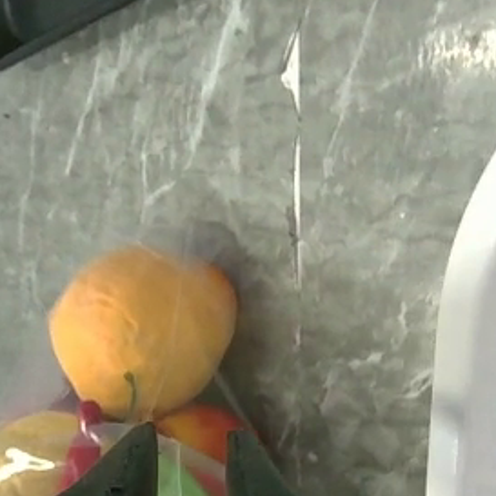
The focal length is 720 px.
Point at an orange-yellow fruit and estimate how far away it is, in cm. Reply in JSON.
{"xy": [140, 326], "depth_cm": 27.7}
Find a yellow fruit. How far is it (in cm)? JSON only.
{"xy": [11, 475], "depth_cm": 26.8}
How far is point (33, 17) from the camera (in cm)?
41.0
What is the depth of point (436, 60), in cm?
22.3
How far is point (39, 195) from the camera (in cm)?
46.7
